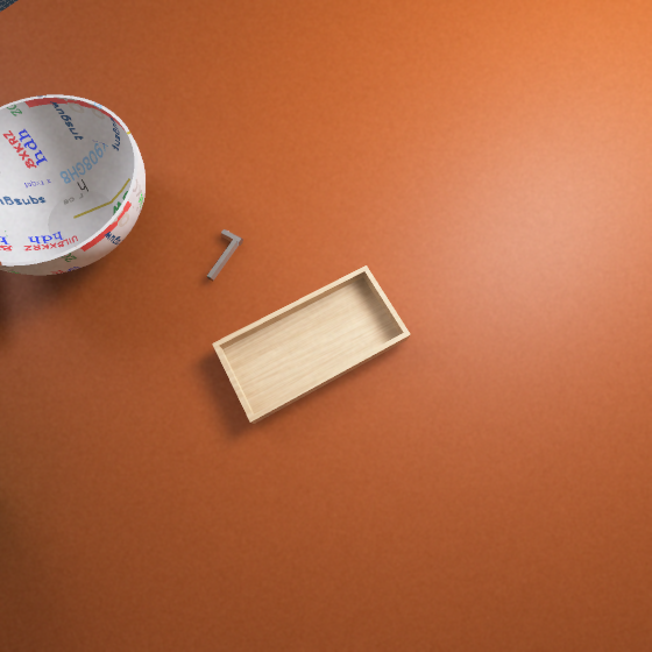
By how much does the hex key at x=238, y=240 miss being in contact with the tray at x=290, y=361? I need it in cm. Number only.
4.8

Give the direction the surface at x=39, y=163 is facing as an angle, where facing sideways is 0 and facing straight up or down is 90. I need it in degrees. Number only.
46

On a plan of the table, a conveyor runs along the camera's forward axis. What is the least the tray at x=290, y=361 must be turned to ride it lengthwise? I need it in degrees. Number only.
61

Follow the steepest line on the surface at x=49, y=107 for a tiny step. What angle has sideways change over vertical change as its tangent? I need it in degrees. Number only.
6

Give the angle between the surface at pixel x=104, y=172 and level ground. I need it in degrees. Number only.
36

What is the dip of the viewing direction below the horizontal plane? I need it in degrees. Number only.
72

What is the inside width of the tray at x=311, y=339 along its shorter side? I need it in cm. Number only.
5.2

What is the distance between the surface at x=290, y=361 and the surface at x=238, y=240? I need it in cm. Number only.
10.1

